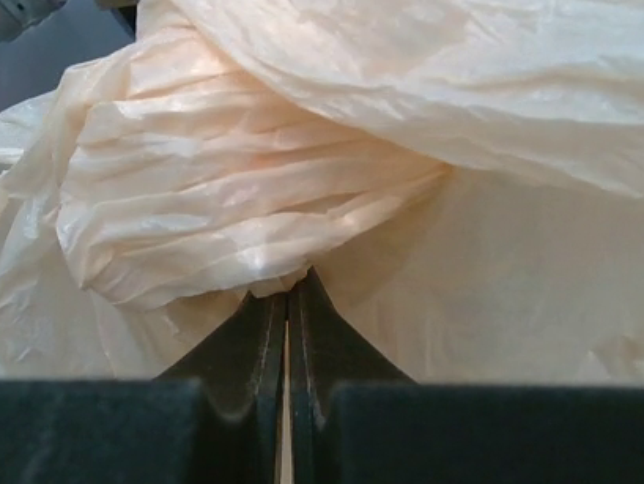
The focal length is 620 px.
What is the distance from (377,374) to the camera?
0.279ft

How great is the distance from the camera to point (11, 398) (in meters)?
0.03

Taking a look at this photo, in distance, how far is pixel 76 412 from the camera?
0.03 m

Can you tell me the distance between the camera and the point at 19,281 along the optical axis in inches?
5.78

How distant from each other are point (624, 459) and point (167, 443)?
24mm

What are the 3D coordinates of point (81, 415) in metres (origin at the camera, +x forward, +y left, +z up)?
(0.034, 0.013, -0.009)

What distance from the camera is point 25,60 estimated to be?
658 mm

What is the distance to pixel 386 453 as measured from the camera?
3.3cm

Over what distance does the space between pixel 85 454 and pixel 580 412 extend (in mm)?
27

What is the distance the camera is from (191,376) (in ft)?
0.27

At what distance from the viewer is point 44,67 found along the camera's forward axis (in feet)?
2.08

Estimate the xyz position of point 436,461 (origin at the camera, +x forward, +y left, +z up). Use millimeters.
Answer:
(33, -6, -11)

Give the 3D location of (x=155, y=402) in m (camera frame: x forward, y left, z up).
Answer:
(0.034, 0.009, -0.009)

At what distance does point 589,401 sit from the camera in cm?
3.6
